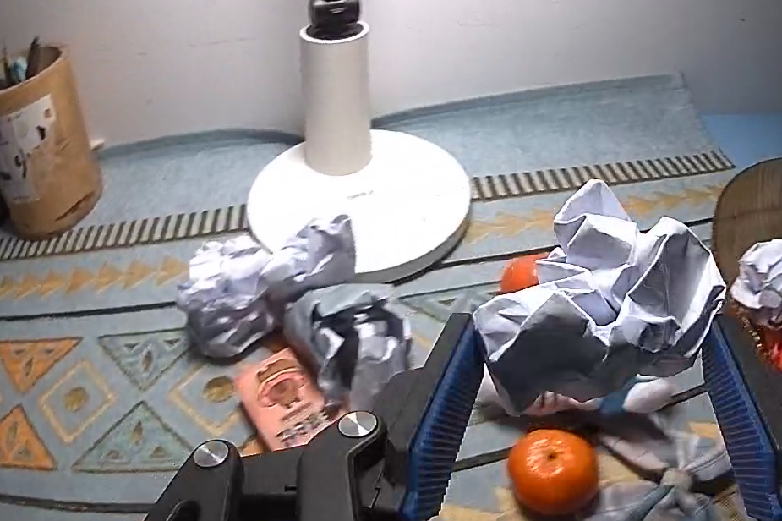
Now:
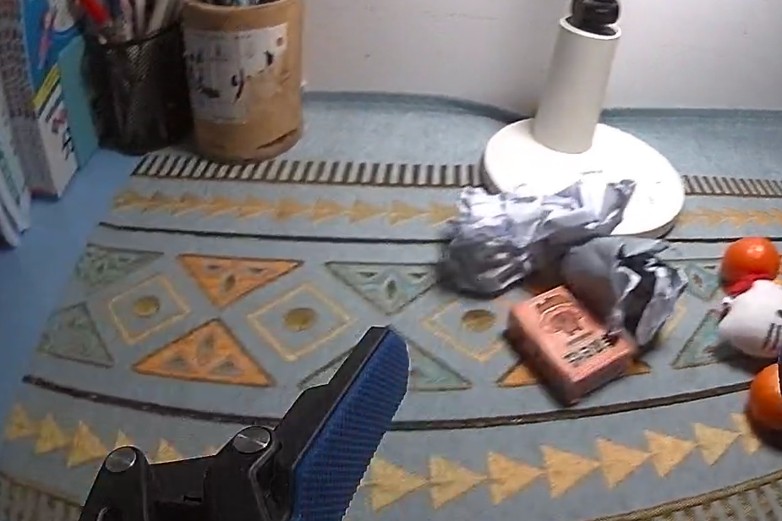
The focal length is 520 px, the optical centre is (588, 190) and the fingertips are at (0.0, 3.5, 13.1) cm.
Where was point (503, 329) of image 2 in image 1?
[239, 398]
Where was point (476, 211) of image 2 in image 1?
[193, 274]
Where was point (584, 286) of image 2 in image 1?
[300, 349]
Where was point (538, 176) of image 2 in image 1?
[292, 213]
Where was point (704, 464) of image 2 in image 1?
out of view
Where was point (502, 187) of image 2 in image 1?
[253, 232]
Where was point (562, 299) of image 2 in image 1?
[285, 364]
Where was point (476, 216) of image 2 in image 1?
[192, 280]
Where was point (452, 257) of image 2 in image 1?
[189, 323]
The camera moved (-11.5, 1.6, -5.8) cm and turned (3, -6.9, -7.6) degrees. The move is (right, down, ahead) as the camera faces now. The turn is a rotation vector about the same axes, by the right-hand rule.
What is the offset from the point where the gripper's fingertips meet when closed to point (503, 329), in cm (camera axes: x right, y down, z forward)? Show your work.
Match in image 1: (239, 398)
Lens distortion: too large to triangulate
Depth by eye: about 27.6 cm
Right of the camera: about -4.7 cm
Down from the camera: about 7.6 cm
Offset = (right, down, depth) - fingertips = (-4.7, 7.6, 27.6) - (0.0, 3.5, 13.1) = (-4.7, 4.1, 14.5) cm
If I closed now, would that point be between the fingertips? no
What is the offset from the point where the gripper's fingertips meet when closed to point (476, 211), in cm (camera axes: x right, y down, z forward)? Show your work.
Match in image 1: (193, 274)
Lens distortion: too large to triangulate
Depth by eye: about 28.0 cm
Right of the camera: about -6.2 cm
Down from the camera: about 1.2 cm
Offset = (right, down, depth) - fingertips = (-6.2, 1.2, 28.0) - (0.0, 3.5, 13.1) = (-6.2, -2.3, 14.9) cm
If I closed now, would that point be between the fingertips? no
